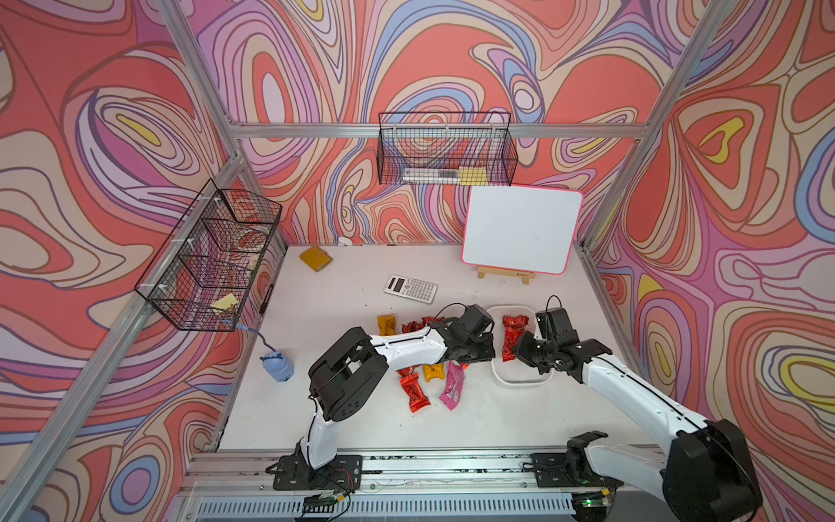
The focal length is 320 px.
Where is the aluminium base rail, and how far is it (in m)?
(466, 486), 0.741 m
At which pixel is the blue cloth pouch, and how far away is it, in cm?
(279, 367), 84.2 cm
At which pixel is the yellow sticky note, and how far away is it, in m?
(229, 301), 0.727 m
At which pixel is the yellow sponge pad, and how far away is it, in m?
(315, 257), 1.181 m
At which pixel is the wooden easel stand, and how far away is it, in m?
(527, 277), 1.076 m
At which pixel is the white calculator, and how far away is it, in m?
(405, 288), 1.082 m
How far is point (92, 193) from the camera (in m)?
0.54
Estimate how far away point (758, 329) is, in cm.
63.1
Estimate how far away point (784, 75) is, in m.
0.58
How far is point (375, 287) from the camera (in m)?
1.09
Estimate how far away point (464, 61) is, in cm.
81.0
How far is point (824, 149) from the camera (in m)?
0.53
